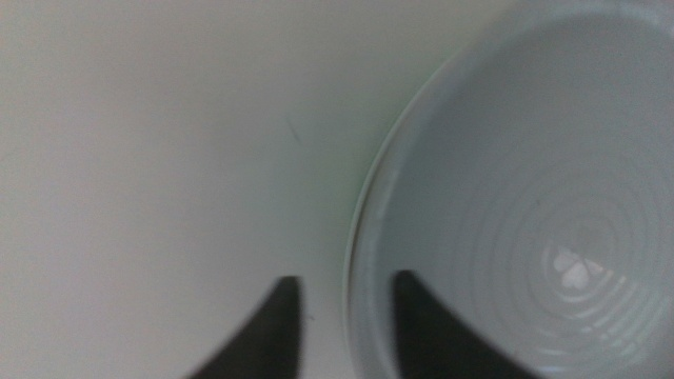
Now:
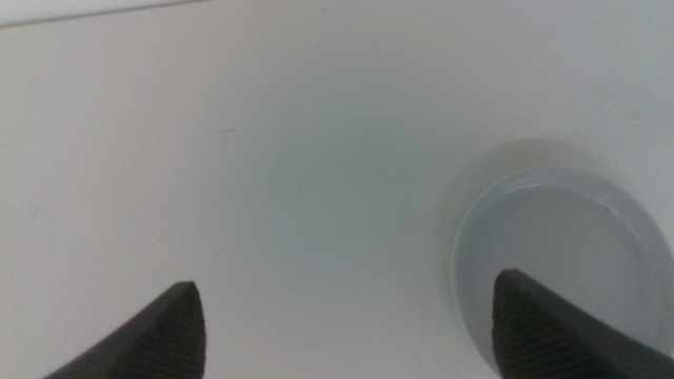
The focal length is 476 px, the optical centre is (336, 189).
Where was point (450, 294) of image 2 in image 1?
[358, 303]
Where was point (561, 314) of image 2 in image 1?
on the gripper
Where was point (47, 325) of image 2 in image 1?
out of view
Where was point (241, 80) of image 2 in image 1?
out of view
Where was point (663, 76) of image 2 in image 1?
out of view
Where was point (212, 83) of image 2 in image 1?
out of view
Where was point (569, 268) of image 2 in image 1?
[607, 203]
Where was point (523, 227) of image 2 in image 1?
[525, 124]
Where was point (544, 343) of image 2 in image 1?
on the gripper
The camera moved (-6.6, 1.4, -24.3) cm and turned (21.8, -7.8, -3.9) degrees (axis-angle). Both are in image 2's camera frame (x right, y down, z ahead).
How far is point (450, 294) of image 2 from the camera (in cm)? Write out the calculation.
In image 1: (358, 303)
Lens distortion: small
Without the rotation = (358, 303) rotated by (-21.8, 7.8, 3.9) degrees = (419, 534)
Disparity in y = 534 − 294 = 240 px
Pixels from centre = 534 − 189 = 345 px
Depth = (focal length × move down − pixels from centre × move ahead) ÷ disparity = (476 × 1.4 − 345 × (-24.3)) ÷ 240 = (666.4 − (-8383.5)) ÷ 240 = 9049.9 ÷ 240 = 37.7 cm
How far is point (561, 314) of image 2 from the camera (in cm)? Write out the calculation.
In image 1: it moves with the camera, so can't triangulate
Estimated depth ≈ 9.2 cm
